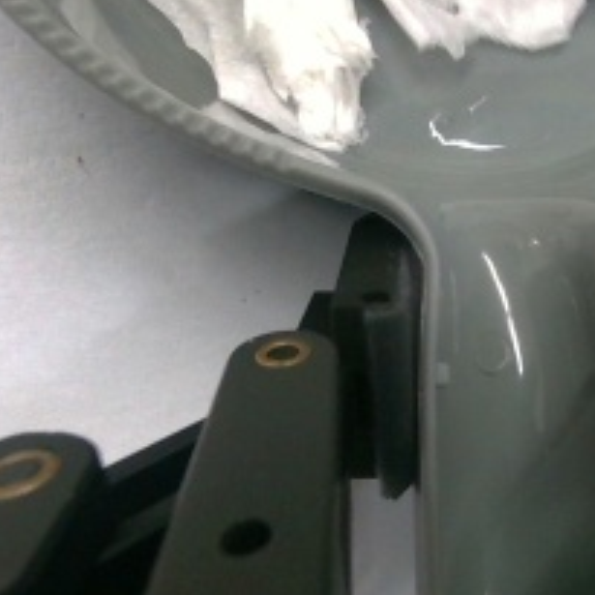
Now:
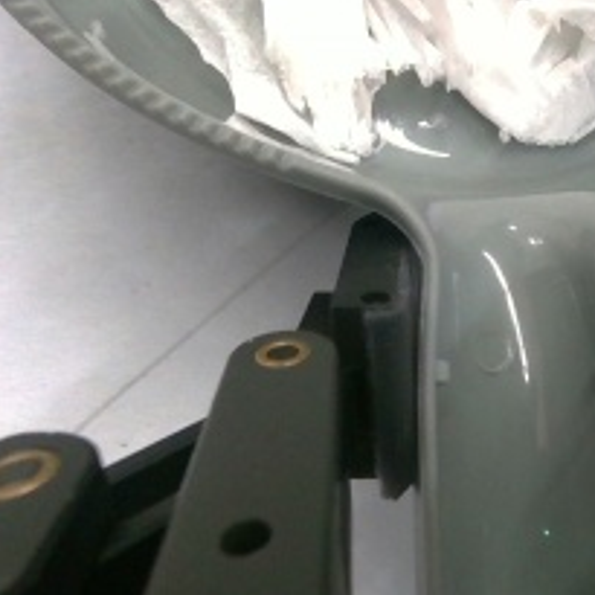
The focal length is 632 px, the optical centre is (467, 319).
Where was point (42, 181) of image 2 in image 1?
[139, 176]
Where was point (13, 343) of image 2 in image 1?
[122, 360]
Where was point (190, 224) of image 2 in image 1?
[298, 229]
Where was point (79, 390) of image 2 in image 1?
[195, 410]
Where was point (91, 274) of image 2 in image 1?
[198, 283]
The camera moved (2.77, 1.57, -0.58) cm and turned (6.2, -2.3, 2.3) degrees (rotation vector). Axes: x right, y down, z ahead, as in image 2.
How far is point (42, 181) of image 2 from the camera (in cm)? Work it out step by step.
Same point in image 1: (139, 176)
Lens distortion: small
Without the rotation = (139, 176) rotated by (-6.2, 2.3, -2.3) degrees = (172, 261)
Shift in x = 172 - 42 = 130 px
Pixels from centre = 172 - 467 = -295 px
Depth = (focal length * move right - pixels from centre * move ahead) / shift = (632 * 2.77 - (-295) * (-0.58)) / 130 = (1750.64 - 171.1) / 130 = 1579.54 / 130 = 12.2 cm
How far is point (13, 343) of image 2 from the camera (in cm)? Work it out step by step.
Same point in image 1: (122, 360)
Lens distortion: too large to triangulate
Estimated depth ~ 10.9 cm
